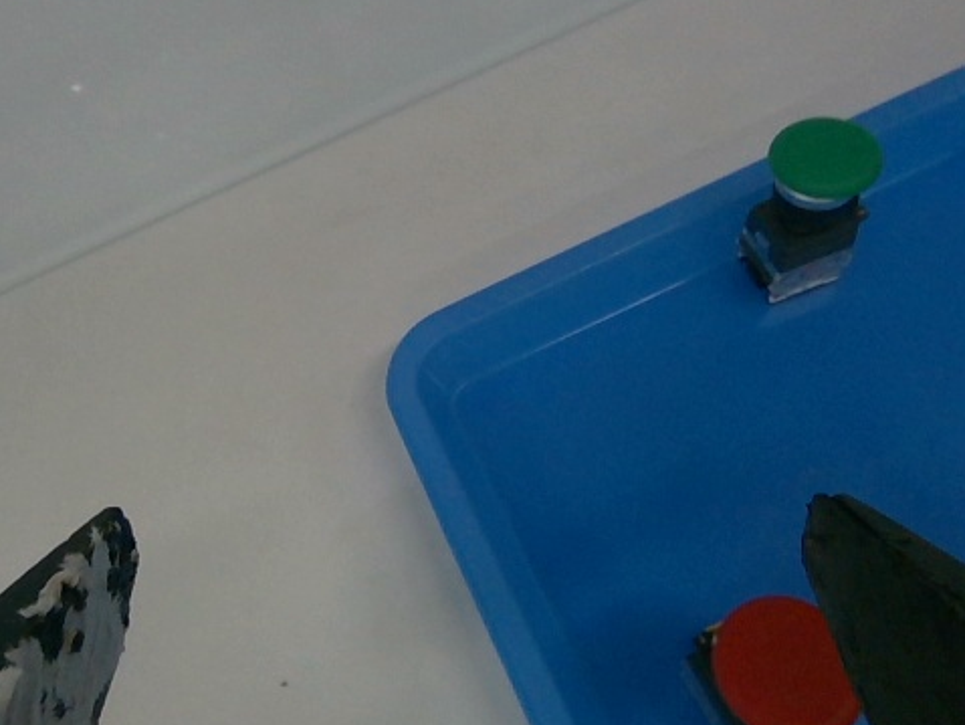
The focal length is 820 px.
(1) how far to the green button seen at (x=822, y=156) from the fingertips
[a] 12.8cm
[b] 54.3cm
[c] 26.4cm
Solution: c
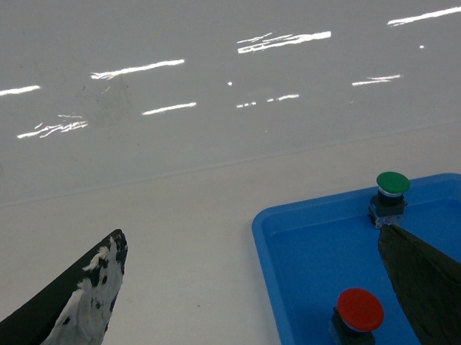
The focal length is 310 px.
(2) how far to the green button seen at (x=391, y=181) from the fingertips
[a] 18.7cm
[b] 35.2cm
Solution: b
